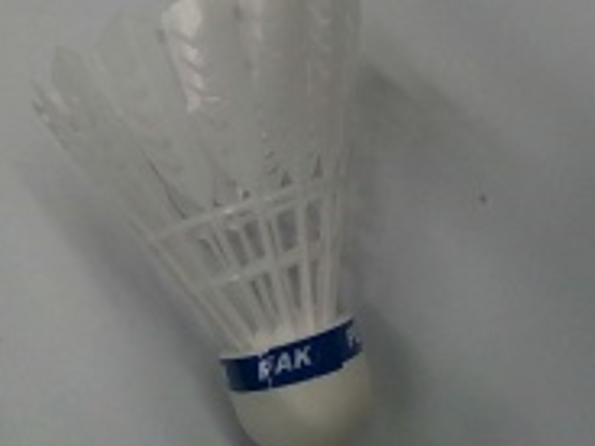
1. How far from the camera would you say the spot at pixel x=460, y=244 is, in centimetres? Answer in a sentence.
The estimated depth of the spot at pixel x=460, y=244 from the camera is 14.7 centimetres.
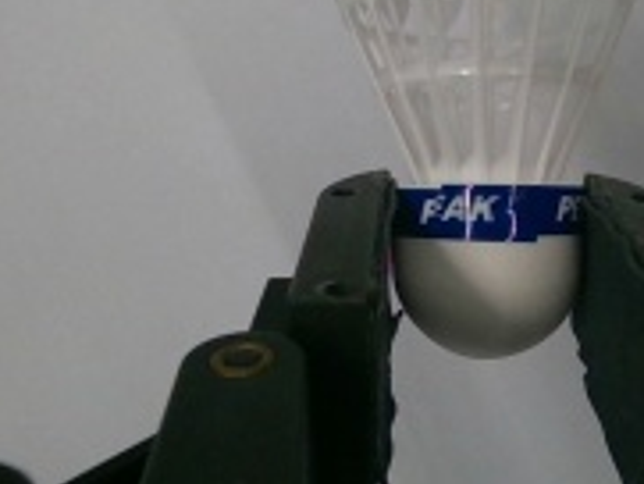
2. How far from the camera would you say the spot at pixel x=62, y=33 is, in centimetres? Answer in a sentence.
The estimated depth of the spot at pixel x=62, y=33 from the camera is 21.7 centimetres.
